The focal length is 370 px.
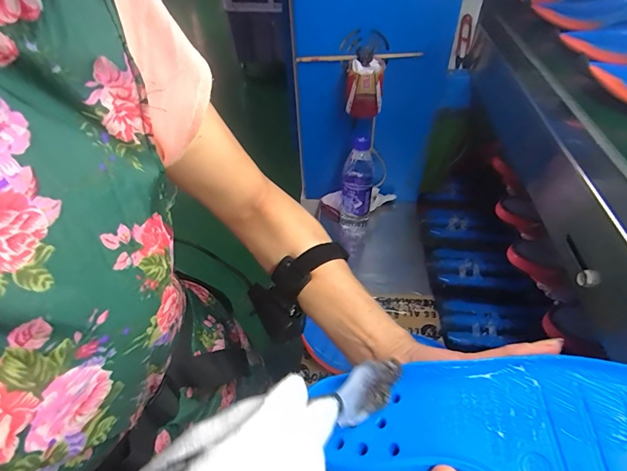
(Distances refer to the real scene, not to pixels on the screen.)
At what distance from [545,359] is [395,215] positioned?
665 mm

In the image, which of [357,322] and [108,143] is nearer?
[108,143]

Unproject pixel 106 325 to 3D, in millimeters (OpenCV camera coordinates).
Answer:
(-108, 47, 192)

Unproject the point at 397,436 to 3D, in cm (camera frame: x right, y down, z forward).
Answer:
(5.6, 13.3, 24.3)

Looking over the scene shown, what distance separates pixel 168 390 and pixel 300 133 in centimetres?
63.1

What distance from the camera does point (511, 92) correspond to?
0.517 meters

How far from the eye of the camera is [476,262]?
2.574 feet

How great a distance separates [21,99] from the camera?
0.540 feet

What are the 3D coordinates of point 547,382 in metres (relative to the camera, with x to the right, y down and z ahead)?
(0.150, 0.094, 0.234)

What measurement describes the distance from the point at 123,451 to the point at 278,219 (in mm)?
229

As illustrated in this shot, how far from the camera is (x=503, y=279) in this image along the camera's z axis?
76.6 cm

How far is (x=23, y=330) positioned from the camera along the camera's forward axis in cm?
16.5

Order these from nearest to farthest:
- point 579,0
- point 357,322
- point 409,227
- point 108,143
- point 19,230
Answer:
point 19,230 < point 108,143 < point 357,322 < point 579,0 < point 409,227

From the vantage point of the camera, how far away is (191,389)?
1.118 feet

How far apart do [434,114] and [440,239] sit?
28.1 cm

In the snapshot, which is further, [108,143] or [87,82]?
[108,143]

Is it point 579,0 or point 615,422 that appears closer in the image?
point 615,422

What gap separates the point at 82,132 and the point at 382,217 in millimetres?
746

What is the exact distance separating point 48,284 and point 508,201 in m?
0.797

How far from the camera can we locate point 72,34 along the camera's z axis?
0.548 ft

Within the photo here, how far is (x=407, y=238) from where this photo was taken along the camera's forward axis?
85.4 centimetres

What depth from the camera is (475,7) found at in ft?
2.097

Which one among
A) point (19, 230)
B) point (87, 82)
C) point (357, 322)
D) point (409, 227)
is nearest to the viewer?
point (19, 230)
